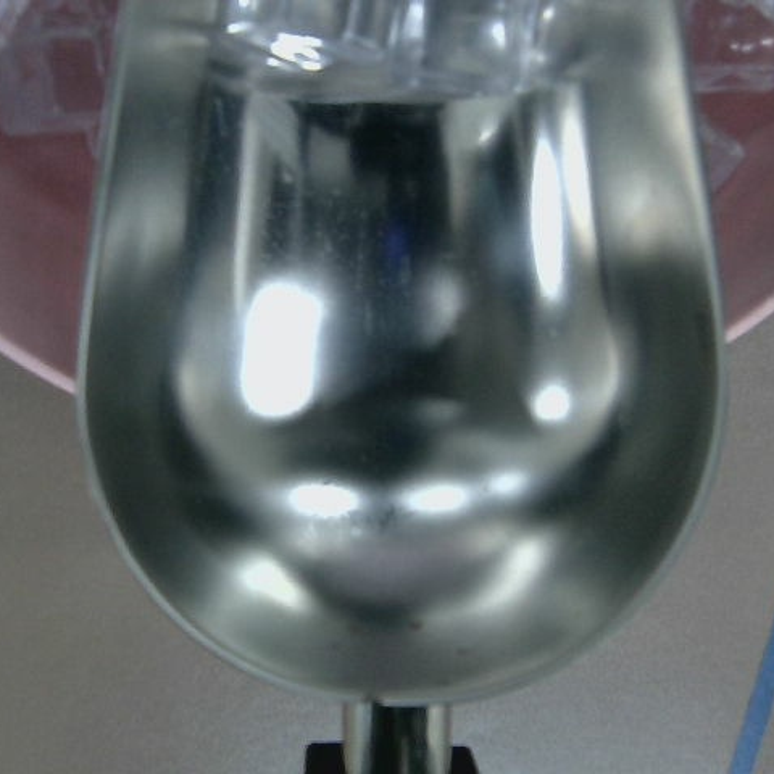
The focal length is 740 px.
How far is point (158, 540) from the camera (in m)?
0.118
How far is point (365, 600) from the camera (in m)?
0.118
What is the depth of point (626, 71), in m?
0.131
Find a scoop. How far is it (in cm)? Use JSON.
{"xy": [379, 468], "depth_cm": 12.3}
